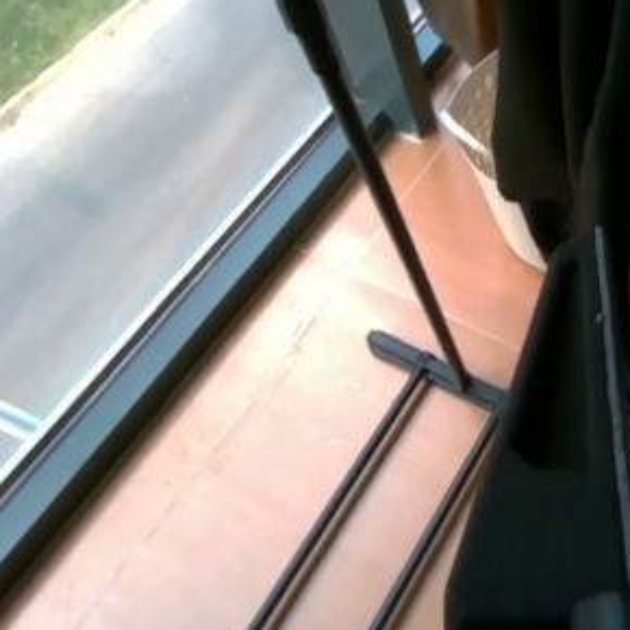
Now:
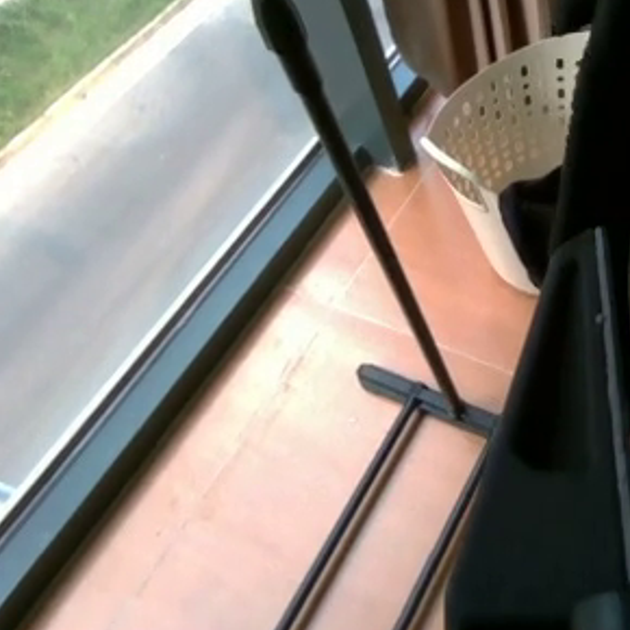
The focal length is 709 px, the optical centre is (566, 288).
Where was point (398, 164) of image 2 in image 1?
[418, 130]
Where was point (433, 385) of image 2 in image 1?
[440, 356]
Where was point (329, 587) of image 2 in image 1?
[329, 548]
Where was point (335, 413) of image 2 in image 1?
[344, 377]
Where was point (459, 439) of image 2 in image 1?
[464, 411]
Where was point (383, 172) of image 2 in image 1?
[403, 138]
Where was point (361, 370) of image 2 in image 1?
[371, 336]
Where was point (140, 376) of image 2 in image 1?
[157, 327]
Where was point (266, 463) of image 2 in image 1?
[275, 420]
